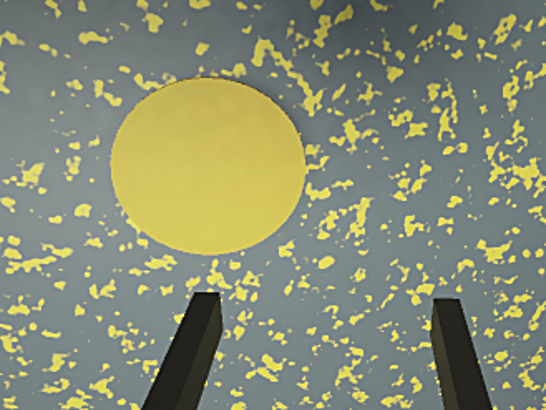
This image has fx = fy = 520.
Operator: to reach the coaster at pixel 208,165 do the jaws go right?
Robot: No.
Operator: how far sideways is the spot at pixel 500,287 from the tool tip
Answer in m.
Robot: Right by 0.110m.
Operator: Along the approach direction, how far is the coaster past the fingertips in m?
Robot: 0.169m.
